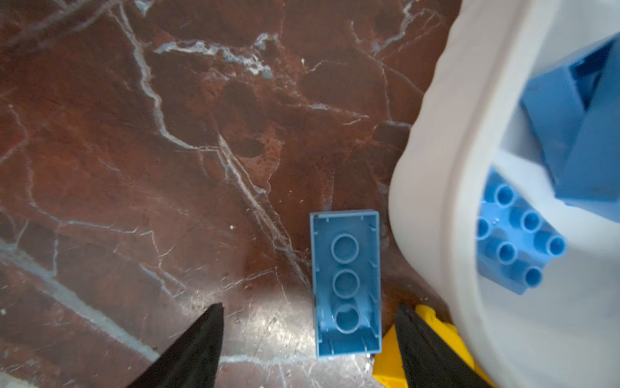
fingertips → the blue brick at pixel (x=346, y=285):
0.9 inches
